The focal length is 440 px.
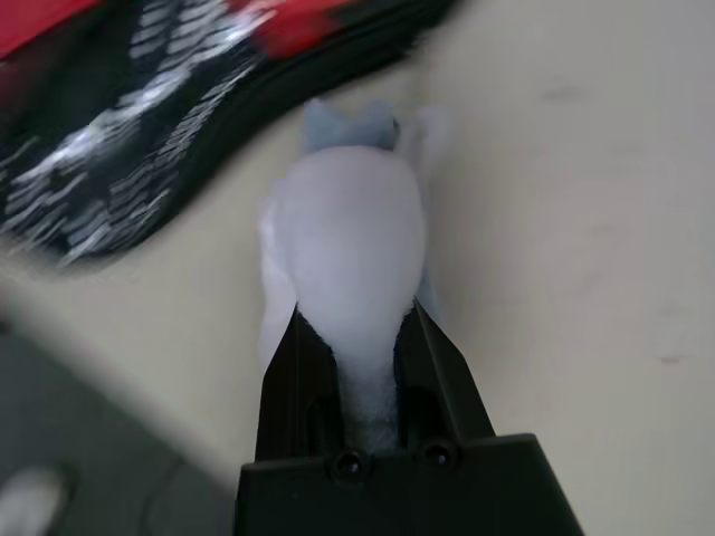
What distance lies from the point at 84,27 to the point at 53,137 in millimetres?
41

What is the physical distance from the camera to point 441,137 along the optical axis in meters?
0.186

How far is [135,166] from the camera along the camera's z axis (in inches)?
6.66

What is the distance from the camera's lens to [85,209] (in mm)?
173

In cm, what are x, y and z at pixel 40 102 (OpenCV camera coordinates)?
(-10.9, -5.8, 15.3)

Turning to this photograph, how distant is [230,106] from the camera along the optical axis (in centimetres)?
16.5

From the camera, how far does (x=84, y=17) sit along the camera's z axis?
0.141 meters

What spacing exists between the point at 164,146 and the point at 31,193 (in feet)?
0.177

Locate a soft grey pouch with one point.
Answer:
(345,245)

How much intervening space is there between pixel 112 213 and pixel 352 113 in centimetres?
10.5

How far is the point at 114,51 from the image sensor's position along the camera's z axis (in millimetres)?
149

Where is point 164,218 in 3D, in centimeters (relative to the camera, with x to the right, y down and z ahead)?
(-7.8, -2.1, 18.3)

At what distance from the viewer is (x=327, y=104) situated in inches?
6.87

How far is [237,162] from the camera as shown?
0.180 meters

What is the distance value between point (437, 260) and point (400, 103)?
2.92 inches
